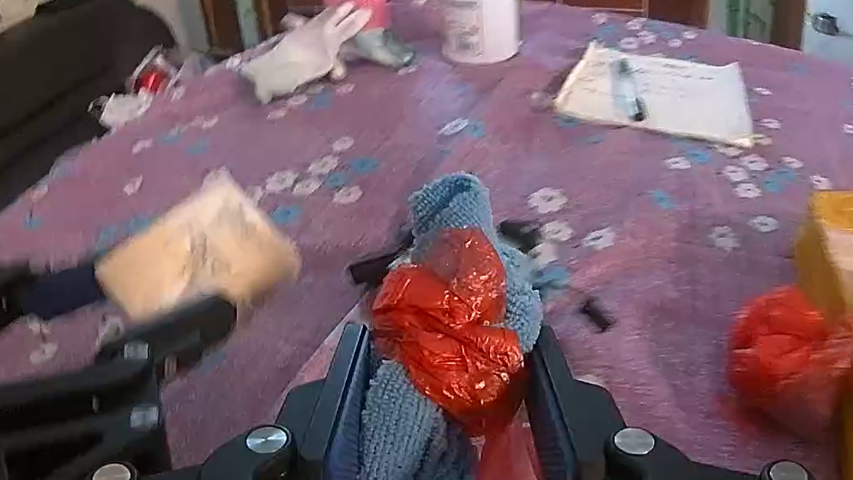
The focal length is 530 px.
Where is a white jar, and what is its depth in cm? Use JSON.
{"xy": [478, 9], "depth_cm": 52.9}
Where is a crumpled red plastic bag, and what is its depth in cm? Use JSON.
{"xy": [452, 331], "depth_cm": 10.6}
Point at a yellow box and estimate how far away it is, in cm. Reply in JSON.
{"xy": [847, 288], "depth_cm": 17.7}
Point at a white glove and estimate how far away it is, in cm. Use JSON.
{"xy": [306, 48], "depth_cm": 52.9}
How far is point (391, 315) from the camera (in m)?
0.110
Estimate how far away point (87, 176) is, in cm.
41.2
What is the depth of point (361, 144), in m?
0.420
